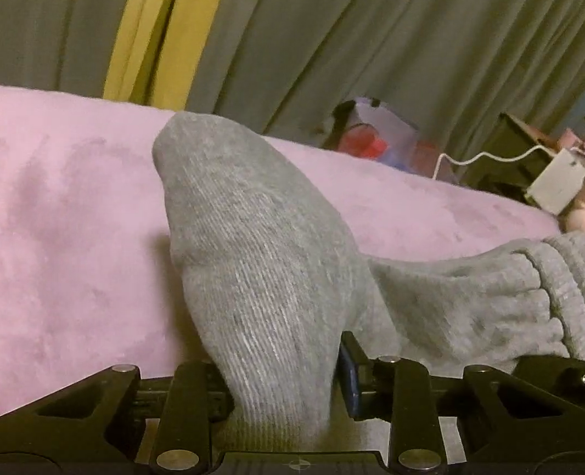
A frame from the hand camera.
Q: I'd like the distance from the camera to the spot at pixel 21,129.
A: 30.3 cm.
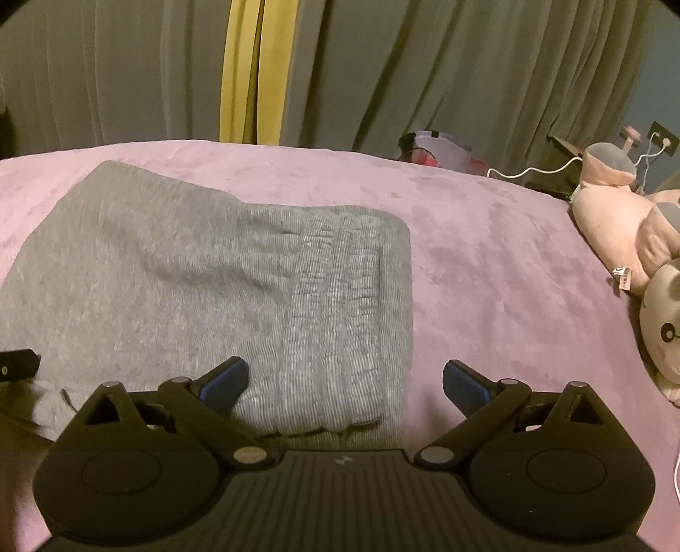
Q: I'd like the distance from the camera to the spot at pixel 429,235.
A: 34.6 cm.
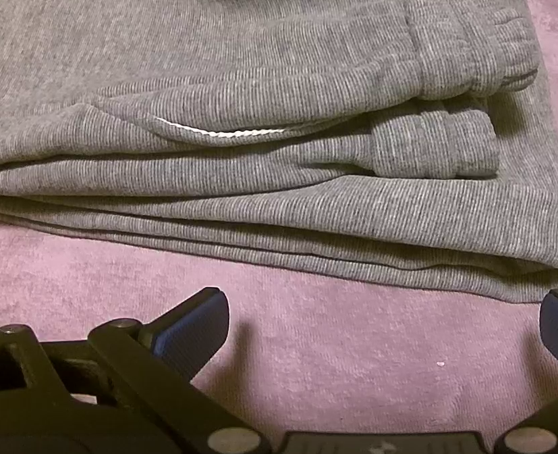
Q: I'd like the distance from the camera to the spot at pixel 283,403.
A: 16.6 cm.
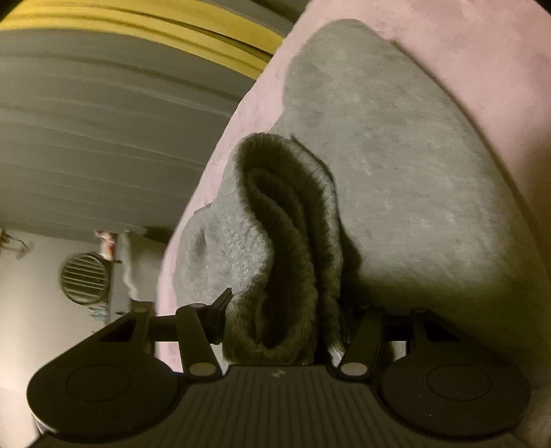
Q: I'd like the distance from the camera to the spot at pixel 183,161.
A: 115.1 cm.
